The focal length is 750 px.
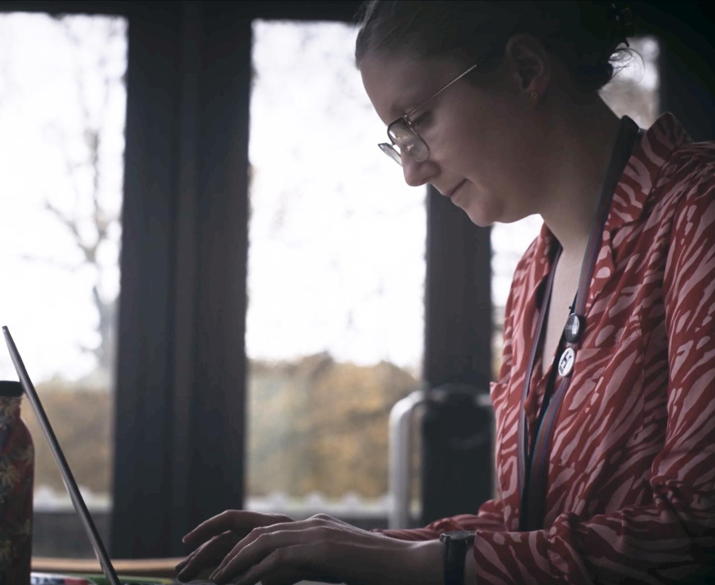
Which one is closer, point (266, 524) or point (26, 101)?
point (266, 524)

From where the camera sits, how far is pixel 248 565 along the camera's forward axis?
755 millimetres

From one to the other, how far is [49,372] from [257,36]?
112cm

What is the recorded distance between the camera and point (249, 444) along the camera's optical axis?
2.11m

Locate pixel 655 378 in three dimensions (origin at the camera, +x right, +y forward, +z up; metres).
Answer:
(0.35, 0.89, -0.10)

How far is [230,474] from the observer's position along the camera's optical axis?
208 cm

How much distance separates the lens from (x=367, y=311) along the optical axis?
2133mm

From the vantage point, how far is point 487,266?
2127mm

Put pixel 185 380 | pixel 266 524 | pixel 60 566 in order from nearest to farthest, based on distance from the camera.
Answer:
pixel 266 524
pixel 60 566
pixel 185 380

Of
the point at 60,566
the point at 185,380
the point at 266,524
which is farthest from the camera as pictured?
the point at 185,380

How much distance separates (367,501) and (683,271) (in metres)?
1.49

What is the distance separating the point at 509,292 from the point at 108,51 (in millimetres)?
1454

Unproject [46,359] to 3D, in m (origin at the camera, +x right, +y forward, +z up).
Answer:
(-0.86, 2.07, -0.19)

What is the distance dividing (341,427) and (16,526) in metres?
1.39

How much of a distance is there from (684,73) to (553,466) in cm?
165

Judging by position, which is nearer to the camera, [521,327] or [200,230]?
[521,327]

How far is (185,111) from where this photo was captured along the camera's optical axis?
210 centimetres

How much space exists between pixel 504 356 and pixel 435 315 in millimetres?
849

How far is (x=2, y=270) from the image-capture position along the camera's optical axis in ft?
6.73

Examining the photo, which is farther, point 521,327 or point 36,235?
point 36,235

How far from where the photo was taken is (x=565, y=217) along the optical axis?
1096 millimetres

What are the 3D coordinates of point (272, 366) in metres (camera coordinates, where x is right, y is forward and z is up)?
(-0.24, 2.12, -0.21)

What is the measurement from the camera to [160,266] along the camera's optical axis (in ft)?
6.82
